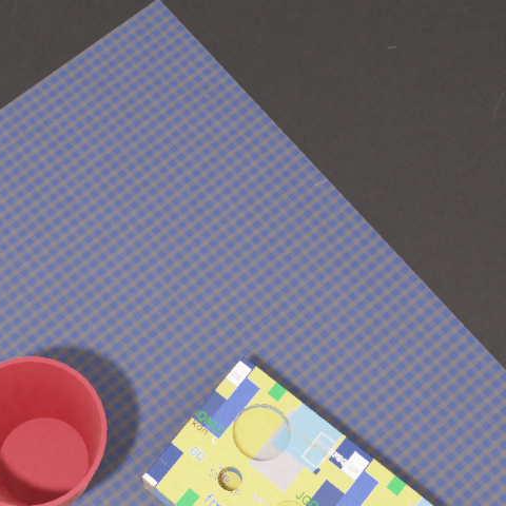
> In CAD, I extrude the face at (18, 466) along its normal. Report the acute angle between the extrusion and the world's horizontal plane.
about 90°
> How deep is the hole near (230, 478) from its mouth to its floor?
about 0.017 m
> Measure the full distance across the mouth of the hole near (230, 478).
about 0.015 m
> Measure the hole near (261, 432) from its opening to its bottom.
about 0.011 m
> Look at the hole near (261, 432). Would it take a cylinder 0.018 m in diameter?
yes
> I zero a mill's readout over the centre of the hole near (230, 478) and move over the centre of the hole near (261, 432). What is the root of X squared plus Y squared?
about 0.035 m
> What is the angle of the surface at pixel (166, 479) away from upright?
about 90°
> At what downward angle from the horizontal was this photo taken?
about 69°
